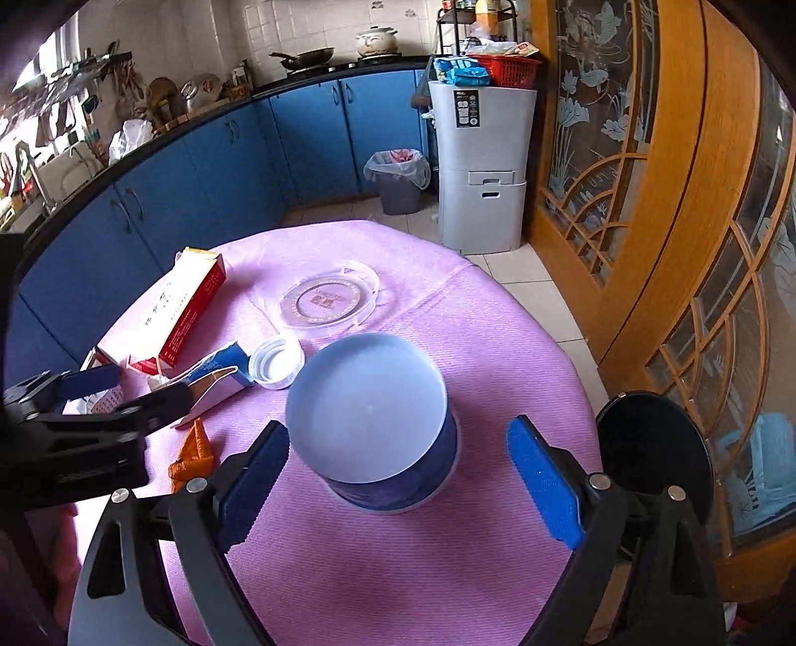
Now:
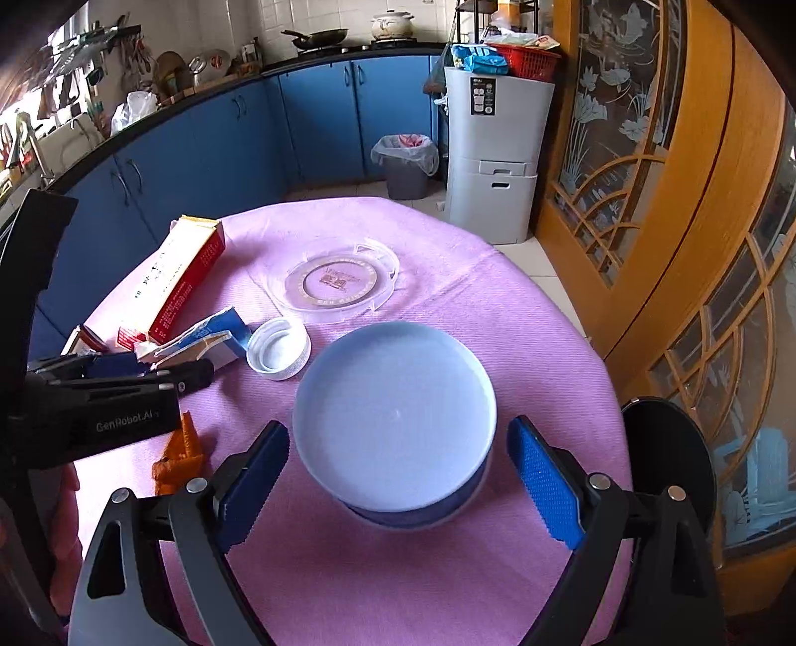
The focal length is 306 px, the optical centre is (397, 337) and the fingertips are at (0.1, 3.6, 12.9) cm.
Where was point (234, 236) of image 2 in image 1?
[234, 263]
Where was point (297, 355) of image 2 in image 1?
[292, 367]
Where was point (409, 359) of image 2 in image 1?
[378, 364]
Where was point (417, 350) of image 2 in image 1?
[386, 357]
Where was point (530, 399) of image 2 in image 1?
[497, 396]
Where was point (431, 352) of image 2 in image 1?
[397, 358]
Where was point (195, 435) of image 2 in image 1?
[206, 438]
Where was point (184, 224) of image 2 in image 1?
[188, 256]
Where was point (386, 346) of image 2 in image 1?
[360, 354]
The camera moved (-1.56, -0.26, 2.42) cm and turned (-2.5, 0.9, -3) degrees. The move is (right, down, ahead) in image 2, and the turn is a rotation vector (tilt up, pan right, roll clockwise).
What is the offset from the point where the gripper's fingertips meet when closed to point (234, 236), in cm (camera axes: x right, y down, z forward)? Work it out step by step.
Match in image 1: (234, 263)
Lens distortion: too large to triangulate
Estimated depth ≈ 26.2 cm
Right of the camera ≈ -16.3 cm
Down from the camera ≈ -10.1 cm
Offset = (right, down, depth) − fingertips = (-16.3, -10.1, 26.2) − (0.1, 3.6, 12.9) = (-16.4, -13.7, 13.3) cm
Between the fingers? no
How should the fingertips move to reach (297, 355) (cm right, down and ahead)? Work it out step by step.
Match in image 1: (292, 367)
Lens distortion: too large to triangulate
Estimated depth ≈ 16.6 cm
Right of the camera ≈ -5.7 cm
Down from the camera ≈ 1.1 cm
Offset = (right, down, depth) − fingertips = (-5.7, 1.1, 16.6) − (0.1, 3.6, 12.9) = (-5.8, -2.5, 3.7) cm
Between the fingers? no
